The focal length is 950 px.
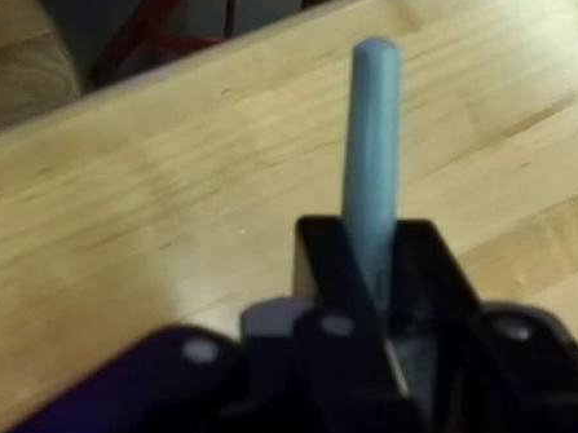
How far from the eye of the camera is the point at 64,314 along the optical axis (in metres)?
0.30

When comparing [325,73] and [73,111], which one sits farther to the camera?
[325,73]

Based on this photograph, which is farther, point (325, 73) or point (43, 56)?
point (43, 56)

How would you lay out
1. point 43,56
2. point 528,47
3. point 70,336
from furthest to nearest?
point 43,56 > point 528,47 > point 70,336

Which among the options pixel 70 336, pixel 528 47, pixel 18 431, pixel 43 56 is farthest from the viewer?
pixel 43 56

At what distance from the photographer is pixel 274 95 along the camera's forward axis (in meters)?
0.33

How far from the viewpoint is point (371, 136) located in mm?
162

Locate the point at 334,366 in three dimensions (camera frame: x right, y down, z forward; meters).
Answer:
(0.005, 0.018, 0.118)

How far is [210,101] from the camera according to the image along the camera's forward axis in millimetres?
323

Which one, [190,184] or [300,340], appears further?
[190,184]

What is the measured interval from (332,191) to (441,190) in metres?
0.04

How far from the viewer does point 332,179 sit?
33.5cm

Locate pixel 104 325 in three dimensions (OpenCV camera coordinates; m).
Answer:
(-0.061, 0.036, 0.308)

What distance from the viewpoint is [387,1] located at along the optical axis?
34.3 centimetres

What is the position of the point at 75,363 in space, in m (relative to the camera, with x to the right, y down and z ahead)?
(-0.069, 0.048, 0.305)

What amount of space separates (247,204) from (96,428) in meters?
0.22

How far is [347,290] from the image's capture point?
14.1 cm

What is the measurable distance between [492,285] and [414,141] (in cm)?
5.9

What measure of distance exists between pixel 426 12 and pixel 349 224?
20.0 cm

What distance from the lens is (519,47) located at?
0.36m

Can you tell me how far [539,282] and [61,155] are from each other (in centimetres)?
17.8

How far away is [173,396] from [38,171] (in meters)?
0.21

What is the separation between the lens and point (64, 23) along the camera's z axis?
1245 mm
